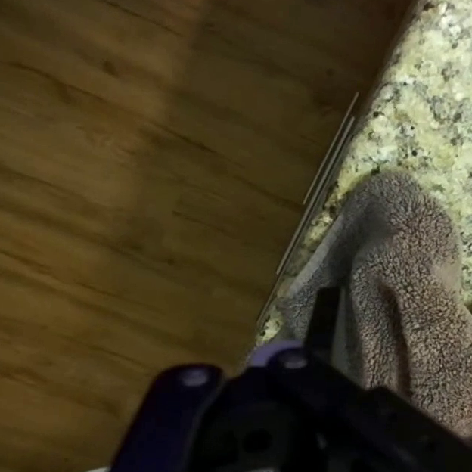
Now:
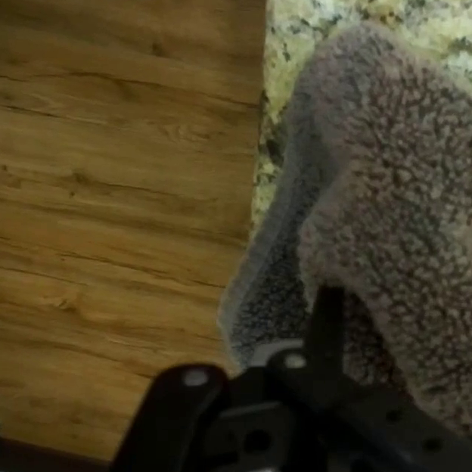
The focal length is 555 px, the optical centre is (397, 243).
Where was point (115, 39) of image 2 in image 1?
[69, 47]
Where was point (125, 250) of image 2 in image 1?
[7, 238]
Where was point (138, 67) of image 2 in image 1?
[84, 77]
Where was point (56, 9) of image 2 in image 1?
[18, 5]
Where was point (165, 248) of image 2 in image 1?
[53, 245]
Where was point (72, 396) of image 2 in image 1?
out of view
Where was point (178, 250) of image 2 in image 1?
[67, 250]
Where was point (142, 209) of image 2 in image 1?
[41, 203]
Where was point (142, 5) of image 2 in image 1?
[107, 28]
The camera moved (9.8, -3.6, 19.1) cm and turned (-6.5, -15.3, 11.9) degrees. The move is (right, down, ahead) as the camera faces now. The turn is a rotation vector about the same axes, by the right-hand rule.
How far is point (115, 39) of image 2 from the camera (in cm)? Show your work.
Same point in image 1: (69, 47)
Lens distortion: small
Corrected for the turn = (69, 47) rotated by (6.5, 15.3, -11.9) degrees = (201, 54)
Shift in x = 201 - 115 = 86 px
Pixels from centre = 201 - 397 = -196 px
Depth = (focal length * move right - pixels from centre * move ahead) / shift = (555 * 9.8 - (-196) * 19.1) / 86 = (5439 - (-3743.6)) / 86 = 9182.6 / 86 = 106.8 cm
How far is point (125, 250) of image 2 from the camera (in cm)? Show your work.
Same point in image 1: (7, 238)
Lens distortion: small
Corrected for the turn = (7, 238) rotated by (6.5, 15.3, -11.9) degrees = (197, 236)
Shift in x = 197 - 125 = 72 px
Pixels from centre = 197 - 397 = -200 px
Depth = (focal length * move right - pixels from centre * move ahead) / shift = (555 * 9.8 - (-200) * 19.1) / 72 = (5439 - (-3820)) / 72 = 9259 / 72 = 128.6 cm
